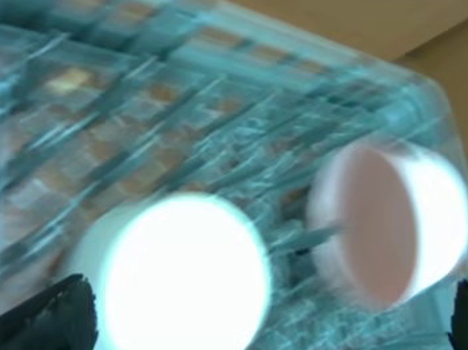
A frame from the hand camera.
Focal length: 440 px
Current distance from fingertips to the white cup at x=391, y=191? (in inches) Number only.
7.2
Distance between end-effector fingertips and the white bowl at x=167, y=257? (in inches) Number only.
5.8
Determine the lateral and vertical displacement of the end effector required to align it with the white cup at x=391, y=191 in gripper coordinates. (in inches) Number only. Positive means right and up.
(2.8, -2.6)
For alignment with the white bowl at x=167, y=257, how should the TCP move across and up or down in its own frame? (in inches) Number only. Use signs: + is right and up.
(-2.2, -3.2)
